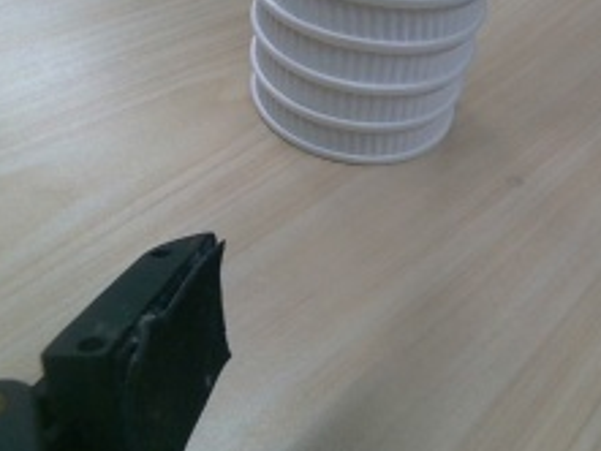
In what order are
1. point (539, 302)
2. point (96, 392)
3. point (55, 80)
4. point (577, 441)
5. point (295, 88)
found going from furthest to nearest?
point (55, 80) → point (295, 88) → point (539, 302) → point (577, 441) → point (96, 392)

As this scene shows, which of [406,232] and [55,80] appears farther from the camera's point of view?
[55,80]

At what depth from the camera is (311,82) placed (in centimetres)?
18.7

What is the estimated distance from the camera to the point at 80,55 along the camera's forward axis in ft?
0.765

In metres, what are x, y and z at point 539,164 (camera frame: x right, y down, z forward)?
(0.090, -0.023, 0.212)

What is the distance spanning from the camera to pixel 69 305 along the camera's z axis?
16.3cm

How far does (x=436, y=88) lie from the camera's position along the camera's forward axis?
187 mm

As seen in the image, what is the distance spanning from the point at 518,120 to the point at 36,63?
18.4cm

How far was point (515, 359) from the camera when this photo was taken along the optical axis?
15.8cm

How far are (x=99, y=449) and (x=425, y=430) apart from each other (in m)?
0.096

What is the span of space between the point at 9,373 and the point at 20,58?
13.0cm

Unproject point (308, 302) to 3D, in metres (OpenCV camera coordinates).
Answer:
(0.003, 0.022, 0.167)

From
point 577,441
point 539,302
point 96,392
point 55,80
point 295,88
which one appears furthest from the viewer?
point 55,80

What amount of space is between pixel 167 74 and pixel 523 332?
159 millimetres

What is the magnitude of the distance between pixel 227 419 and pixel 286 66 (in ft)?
0.350

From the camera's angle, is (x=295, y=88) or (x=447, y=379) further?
(x=295, y=88)

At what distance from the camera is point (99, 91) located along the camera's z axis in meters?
0.221

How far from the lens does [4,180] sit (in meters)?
0.189

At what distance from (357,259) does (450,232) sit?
3.3 centimetres

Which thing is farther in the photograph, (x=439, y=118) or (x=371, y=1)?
(x=439, y=118)

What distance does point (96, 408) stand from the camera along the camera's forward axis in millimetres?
68

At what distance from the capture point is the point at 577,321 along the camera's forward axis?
0.549ft

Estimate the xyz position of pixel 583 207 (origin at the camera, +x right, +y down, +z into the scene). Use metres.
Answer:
(0.100, -0.006, 0.199)
